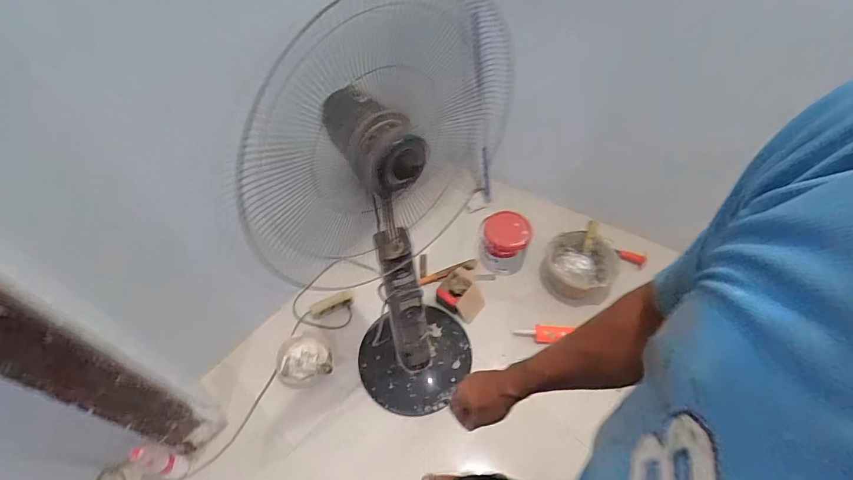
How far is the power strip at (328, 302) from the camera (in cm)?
146.6
